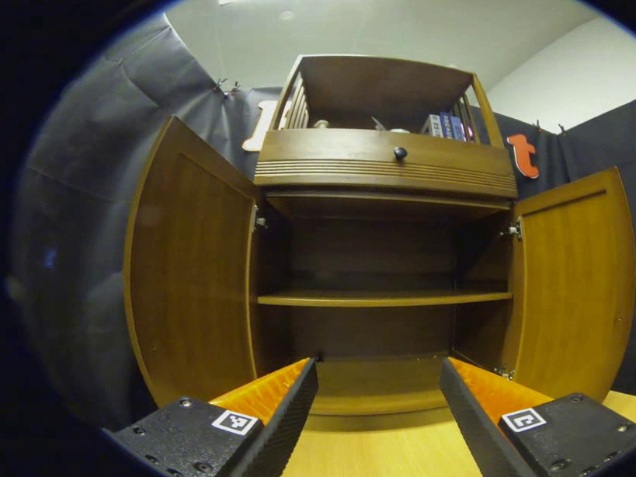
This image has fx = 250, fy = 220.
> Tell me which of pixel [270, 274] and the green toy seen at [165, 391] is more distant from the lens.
The camera can't see the green toy from here.
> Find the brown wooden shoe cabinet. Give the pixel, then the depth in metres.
[384, 170], 0.414 metres
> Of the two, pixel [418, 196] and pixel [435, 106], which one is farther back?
pixel [435, 106]
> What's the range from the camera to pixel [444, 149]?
about 0.414 metres
